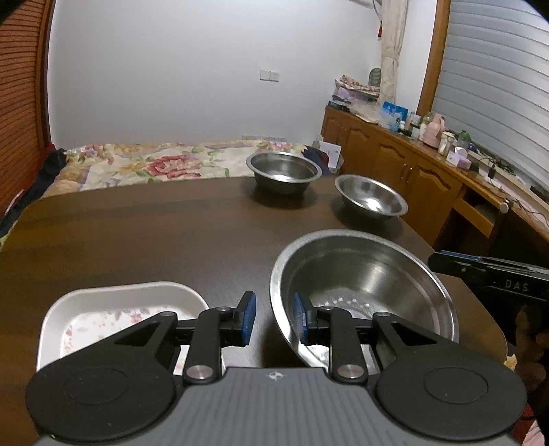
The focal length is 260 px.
- How far is point 155,198 away from point 393,163?
1: 1.57 metres
2: 0.92 metres
- 1: 1.57 metres
- How far is it from point 430,99 over to point 59,224?
1: 4.95 metres
2: 2.27 metres
3: 1.04 metres
4: 0.48 metres
- 2: 2.27 metres
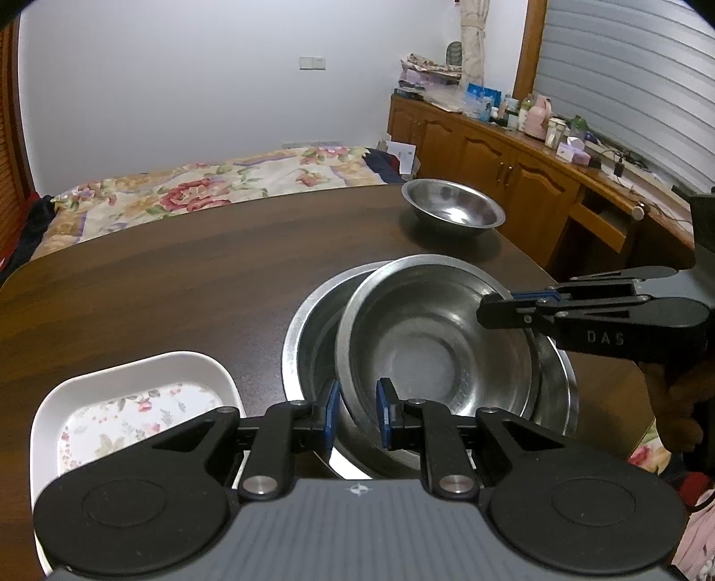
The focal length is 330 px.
- How far is point 347,145 away from point 576,126?
1: 1.57 metres
2: 0.72 metres
3: 3.44 metres
- 1: 1.57 metres
- How far is it from point 549,328 over to point 89,415?
1: 0.19 metres
2: 0.29 metres
3: 0.44 metres
- 2: 0.29 metres
